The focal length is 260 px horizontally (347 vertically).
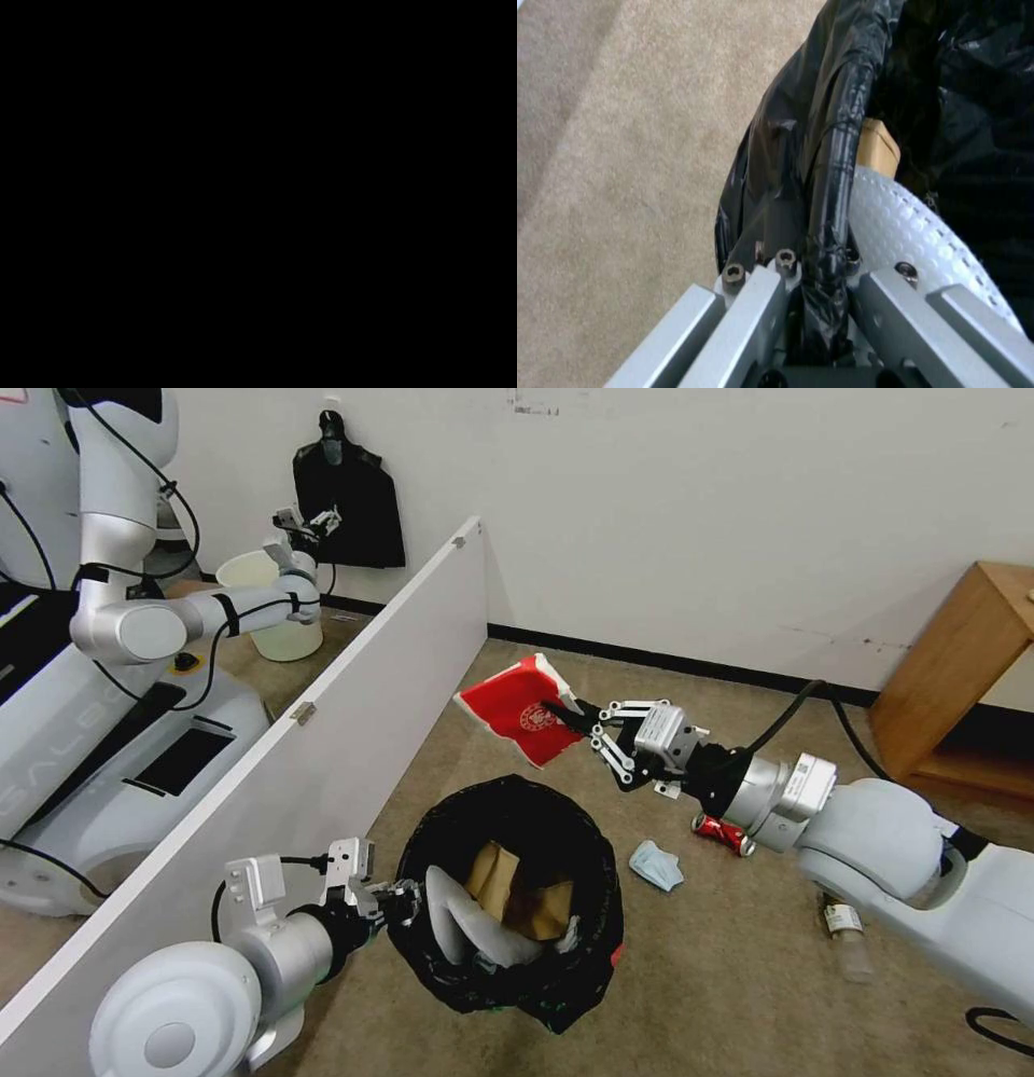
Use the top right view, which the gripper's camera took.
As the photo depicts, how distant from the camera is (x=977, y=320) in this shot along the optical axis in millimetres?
70

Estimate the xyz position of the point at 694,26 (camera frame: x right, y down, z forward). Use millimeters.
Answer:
(-182, -285, 600)

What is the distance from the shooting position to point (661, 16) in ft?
1.82

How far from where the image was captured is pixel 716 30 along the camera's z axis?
63.2 centimetres

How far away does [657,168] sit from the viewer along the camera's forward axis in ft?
1.54

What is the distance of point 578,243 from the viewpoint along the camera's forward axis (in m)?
0.39

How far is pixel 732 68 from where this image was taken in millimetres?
633

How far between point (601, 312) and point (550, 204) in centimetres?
13.9

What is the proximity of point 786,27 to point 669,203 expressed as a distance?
535 mm

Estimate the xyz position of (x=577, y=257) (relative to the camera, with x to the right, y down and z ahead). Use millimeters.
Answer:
(-289, 70, 385)

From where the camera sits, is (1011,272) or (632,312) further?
(632,312)

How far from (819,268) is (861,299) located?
0.065ft

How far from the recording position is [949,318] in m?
0.07

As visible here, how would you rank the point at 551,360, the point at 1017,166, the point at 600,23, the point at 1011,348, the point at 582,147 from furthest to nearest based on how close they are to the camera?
the point at 600,23
the point at 582,147
the point at 551,360
the point at 1017,166
the point at 1011,348

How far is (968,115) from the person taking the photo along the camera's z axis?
19.0cm

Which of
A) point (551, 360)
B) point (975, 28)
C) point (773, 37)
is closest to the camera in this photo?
point (975, 28)

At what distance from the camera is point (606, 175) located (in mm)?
427

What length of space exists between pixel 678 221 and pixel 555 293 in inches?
7.17

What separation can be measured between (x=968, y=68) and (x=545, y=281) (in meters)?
0.51

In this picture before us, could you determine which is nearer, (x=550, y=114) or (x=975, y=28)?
(x=975, y=28)

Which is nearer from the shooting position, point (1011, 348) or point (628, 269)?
point (1011, 348)

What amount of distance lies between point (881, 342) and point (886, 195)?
0.169 ft

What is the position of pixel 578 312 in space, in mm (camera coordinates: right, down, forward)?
(-281, 128, 376)
